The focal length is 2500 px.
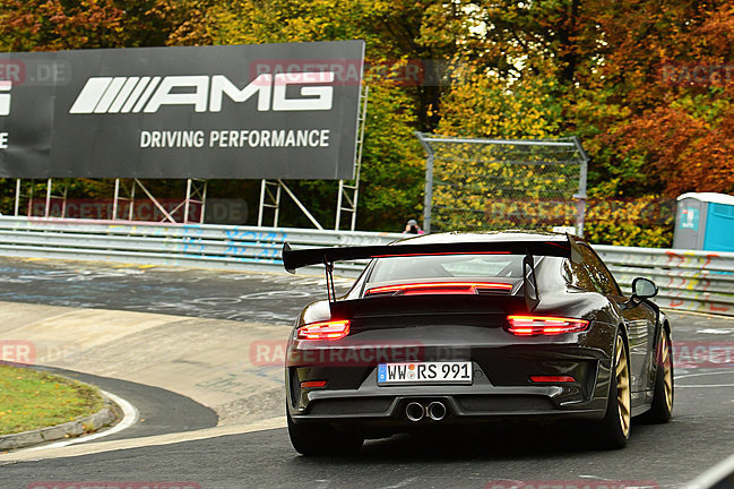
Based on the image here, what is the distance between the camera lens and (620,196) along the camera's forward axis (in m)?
69.3

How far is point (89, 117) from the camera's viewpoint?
66103mm

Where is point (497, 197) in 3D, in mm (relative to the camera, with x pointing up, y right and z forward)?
(973, 2697, 51785)

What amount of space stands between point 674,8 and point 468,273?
57046 mm

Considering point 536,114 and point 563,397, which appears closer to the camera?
point 563,397

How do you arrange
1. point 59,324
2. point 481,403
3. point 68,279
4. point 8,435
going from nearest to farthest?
point 481,403 → point 8,435 → point 59,324 → point 68,279

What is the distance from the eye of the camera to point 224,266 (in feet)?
182

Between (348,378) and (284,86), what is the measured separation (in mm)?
47080

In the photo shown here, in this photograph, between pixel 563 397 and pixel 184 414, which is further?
pixel 184 414

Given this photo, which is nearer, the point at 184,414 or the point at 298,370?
the point at 298,370

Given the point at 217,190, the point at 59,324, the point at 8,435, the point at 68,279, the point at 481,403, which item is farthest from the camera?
the point at 217,190

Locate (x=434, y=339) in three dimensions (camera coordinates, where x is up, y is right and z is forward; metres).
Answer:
(-0.52, 0.37, 13.78)

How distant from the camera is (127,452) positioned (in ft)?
56.4

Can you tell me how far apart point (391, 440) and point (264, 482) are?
3.69 m

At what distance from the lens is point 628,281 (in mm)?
43073

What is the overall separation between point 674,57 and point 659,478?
5836 centimetres

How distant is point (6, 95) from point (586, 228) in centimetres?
1645

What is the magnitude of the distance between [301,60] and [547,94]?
14.1 meters

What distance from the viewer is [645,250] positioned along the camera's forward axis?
43198 millimetres

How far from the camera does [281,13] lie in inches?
3107

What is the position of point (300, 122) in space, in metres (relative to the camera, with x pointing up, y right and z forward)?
(2.94, -1.61, 60.27)

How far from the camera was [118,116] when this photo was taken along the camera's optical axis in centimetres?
6523

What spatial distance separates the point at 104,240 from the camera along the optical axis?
58.9m
